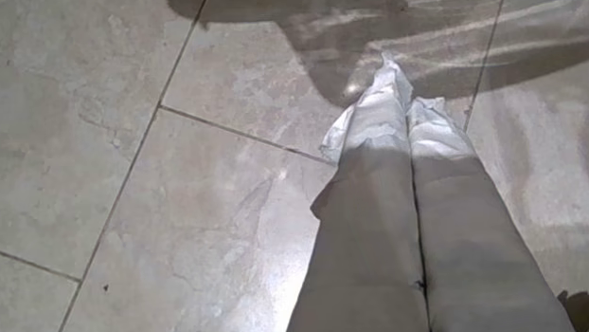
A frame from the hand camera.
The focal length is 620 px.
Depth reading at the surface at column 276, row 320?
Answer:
approximately 26.1 in
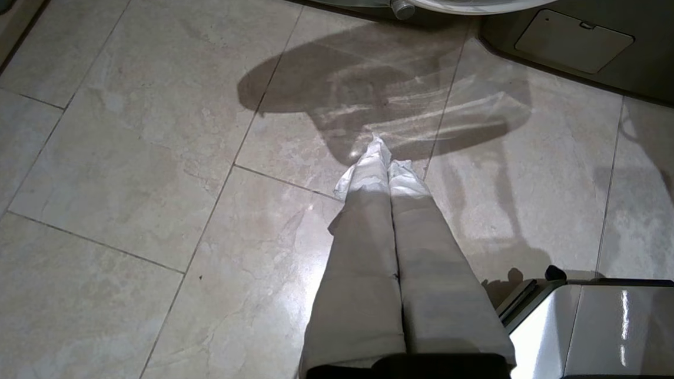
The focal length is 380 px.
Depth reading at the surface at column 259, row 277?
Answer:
approximately 26.0 in
